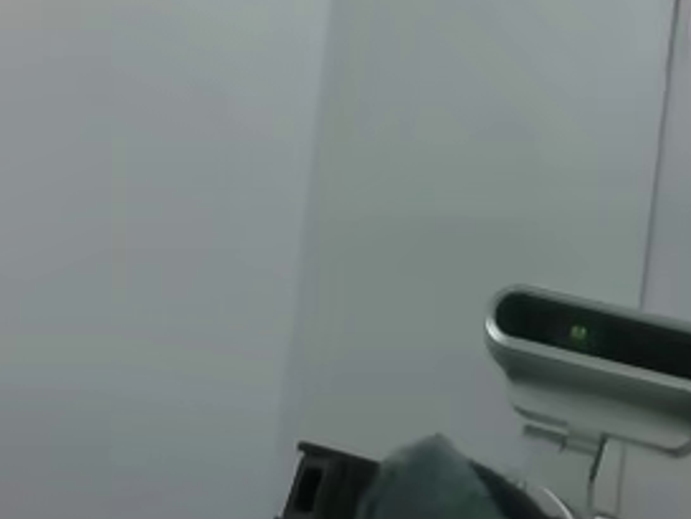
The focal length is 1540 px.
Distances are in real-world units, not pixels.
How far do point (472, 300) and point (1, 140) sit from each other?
0.721 meters

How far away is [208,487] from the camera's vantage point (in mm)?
891

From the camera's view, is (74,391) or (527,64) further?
(527,64)

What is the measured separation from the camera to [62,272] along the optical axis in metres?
0.888

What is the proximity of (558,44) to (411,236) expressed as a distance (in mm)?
240

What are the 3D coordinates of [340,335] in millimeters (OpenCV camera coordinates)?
(-5, 75, 1521)

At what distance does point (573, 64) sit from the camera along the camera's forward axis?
5.068ft

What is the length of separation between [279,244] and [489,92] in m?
0.681

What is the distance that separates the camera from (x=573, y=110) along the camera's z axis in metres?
1.540

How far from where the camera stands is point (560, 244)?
1.528 metres

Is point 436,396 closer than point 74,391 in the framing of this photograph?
No

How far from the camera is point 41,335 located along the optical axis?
884mm

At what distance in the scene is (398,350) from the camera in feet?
4.983

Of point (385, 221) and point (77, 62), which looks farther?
point (385, 221)

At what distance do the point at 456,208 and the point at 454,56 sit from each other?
0.153 metres

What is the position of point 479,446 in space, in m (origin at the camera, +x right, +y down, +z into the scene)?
(0.130, 0.183, 1.510)

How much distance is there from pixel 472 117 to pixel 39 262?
73.5cm

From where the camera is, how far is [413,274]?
1526 millimetres

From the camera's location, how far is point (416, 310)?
4.996ft

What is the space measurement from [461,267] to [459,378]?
11.0 cm

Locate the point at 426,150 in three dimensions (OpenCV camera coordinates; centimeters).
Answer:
(8.0, -10.8, 153.8)
